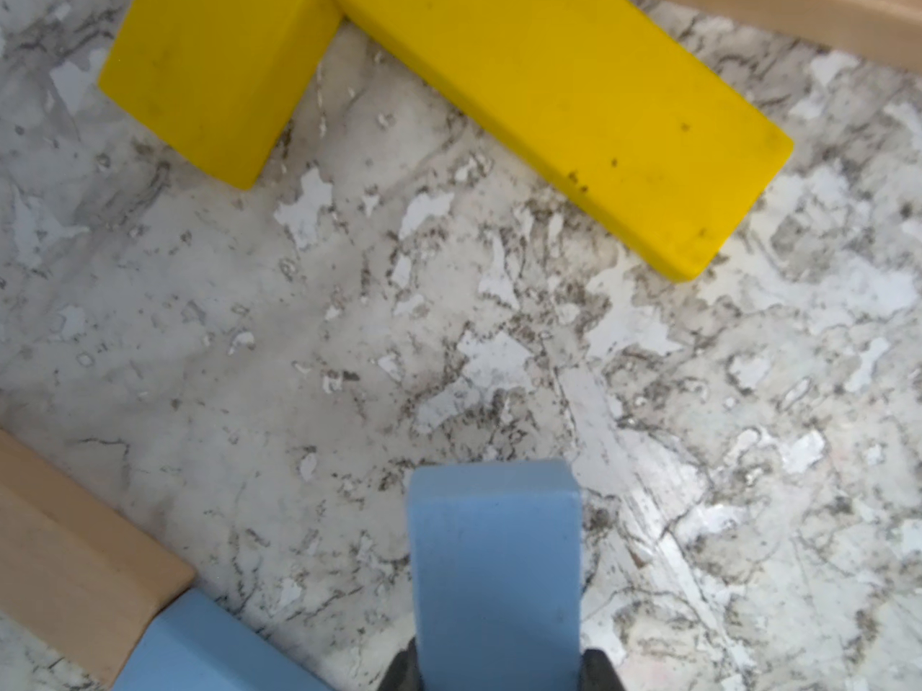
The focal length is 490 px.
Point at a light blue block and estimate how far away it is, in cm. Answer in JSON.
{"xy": [493, 601], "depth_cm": 7.8}
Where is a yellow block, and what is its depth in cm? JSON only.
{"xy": [229, 28], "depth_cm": 9.5}
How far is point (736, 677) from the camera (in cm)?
12.5
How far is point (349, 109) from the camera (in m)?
0.110
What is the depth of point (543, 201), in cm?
11.0
